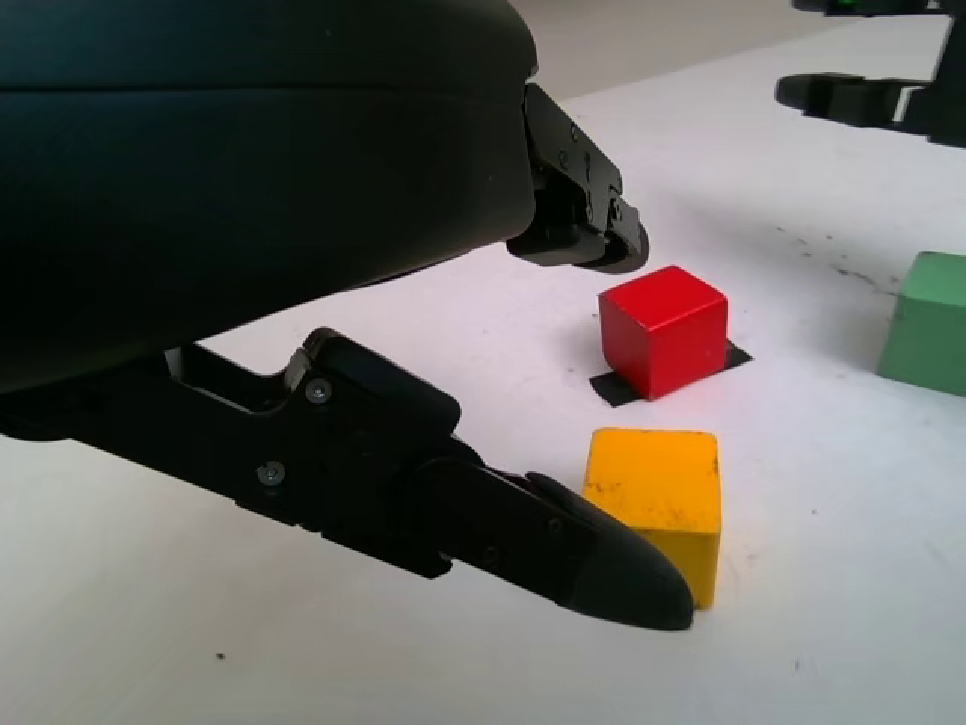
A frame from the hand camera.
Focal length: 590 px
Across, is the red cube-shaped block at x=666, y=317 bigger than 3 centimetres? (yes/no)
yes
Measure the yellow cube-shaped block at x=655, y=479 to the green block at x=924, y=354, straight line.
16.6 centimetres
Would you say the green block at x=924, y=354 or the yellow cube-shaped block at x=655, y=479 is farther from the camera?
the green block
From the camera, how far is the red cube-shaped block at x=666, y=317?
28.1 centimetres
